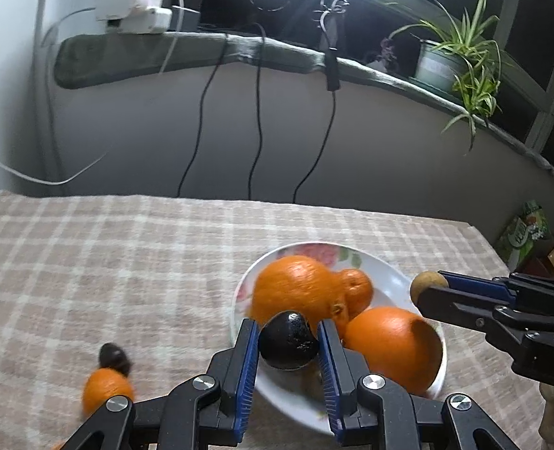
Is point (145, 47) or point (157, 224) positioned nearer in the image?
point (157, 224)

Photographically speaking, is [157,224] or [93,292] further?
[157,224]

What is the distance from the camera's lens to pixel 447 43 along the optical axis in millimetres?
415

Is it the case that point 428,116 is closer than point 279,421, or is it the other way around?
point 279,421

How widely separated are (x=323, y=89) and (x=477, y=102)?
25.1 cm

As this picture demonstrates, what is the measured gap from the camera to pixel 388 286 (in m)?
0.255

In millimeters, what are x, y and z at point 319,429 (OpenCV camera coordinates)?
(23, 115, 132)

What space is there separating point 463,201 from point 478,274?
324 mm

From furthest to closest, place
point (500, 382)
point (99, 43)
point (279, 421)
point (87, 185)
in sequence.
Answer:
point (87, 185) > point (99, 43) > point (500, 382) > point (279, 421)

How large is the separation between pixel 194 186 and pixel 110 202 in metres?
0.191

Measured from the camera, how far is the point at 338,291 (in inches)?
7.41

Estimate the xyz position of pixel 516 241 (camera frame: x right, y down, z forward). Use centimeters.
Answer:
(71.7, 2.8, 65.0)

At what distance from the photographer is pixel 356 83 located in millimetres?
412

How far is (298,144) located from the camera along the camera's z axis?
1.526 ft

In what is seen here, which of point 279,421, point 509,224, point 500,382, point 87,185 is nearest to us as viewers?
point 279,421

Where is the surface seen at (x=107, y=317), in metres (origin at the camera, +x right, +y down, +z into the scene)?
(-0.137, 0.070, 0.195)

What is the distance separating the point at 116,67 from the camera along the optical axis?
1.113 ft

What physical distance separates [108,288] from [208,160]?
0.959ft

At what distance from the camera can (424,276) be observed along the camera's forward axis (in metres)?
0.151

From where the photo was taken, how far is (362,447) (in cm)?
14.8

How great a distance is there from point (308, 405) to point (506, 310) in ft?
0.420

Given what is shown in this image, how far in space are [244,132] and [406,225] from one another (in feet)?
0.947

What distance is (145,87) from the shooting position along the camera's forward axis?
0.370 metres
